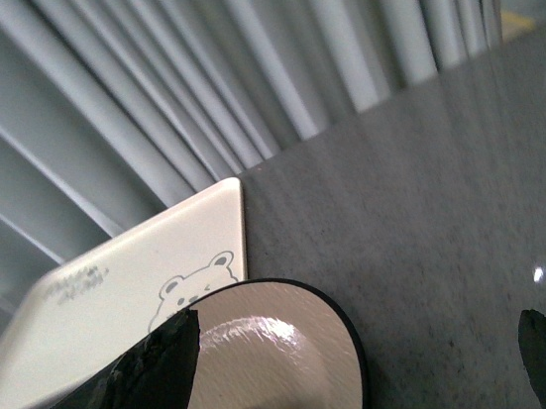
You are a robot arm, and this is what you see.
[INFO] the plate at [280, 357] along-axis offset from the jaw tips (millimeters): 129
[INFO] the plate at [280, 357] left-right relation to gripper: left
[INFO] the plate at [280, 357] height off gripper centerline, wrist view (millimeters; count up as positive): -154
